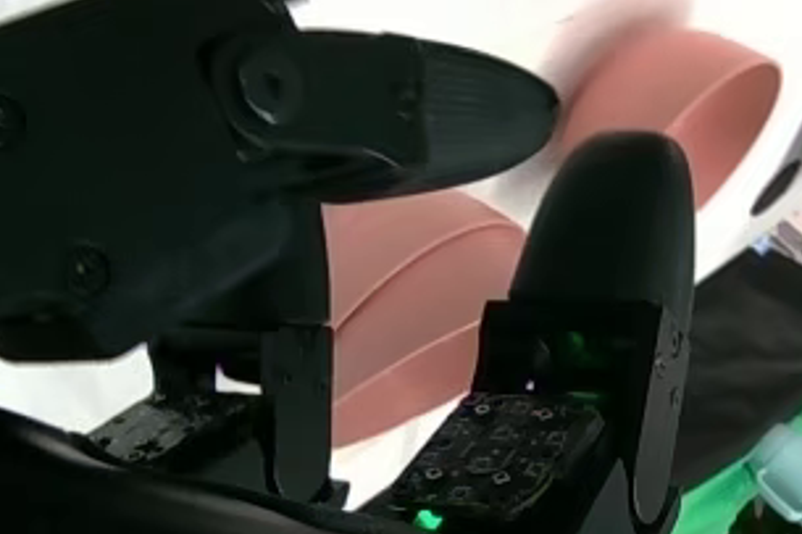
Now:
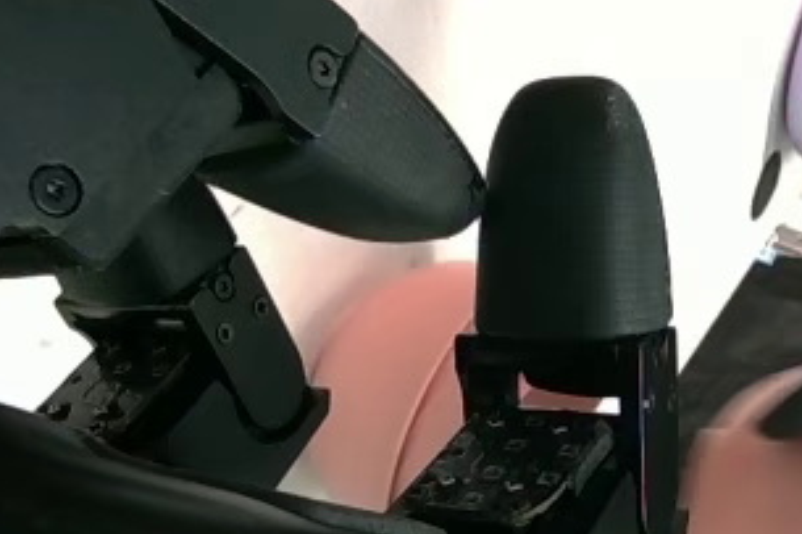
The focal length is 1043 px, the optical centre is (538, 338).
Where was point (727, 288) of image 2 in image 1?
[704, 270]
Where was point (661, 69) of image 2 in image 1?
hidden
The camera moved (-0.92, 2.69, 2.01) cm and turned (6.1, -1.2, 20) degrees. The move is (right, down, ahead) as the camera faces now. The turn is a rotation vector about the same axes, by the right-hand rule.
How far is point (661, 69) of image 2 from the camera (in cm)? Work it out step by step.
In image 1: hidden, so can't triangulate
Depth ≈ 55.5 cm
